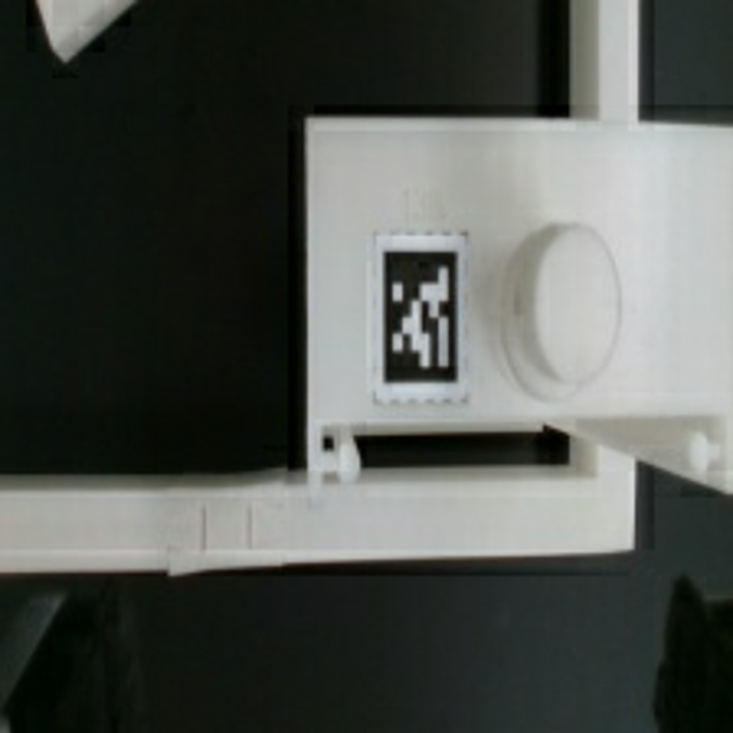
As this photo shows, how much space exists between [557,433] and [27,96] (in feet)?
0.938

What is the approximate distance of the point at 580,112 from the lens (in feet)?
0.880

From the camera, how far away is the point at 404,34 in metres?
0.269

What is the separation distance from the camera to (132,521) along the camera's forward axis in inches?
9.07

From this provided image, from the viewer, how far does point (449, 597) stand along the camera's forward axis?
0.274 meters

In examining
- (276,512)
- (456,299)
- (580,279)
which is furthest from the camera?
(276,512)

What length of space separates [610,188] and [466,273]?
0.041 m

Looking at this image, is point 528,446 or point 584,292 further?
point 528,446

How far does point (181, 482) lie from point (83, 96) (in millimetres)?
118

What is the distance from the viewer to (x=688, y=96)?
11.20 inches

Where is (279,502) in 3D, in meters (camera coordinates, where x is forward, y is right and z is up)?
(0.236, -0.042, -0.036)

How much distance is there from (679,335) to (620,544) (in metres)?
0.131

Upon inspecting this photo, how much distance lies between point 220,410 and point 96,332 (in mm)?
64

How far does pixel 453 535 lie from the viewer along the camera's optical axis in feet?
0.798

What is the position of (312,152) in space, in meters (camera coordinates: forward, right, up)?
(0.132, -0.015, 0.030)

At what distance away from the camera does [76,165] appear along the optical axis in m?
0.254

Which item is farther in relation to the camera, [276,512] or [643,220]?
[276,512]

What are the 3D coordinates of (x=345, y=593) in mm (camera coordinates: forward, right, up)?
(269, -14, -68)

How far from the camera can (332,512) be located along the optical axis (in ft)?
0.781

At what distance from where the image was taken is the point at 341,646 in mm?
269

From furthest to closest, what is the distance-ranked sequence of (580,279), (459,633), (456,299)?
(459,633) > (456,299) > (580,279)

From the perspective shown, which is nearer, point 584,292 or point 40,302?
point 584,292

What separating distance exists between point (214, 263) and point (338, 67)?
85mm
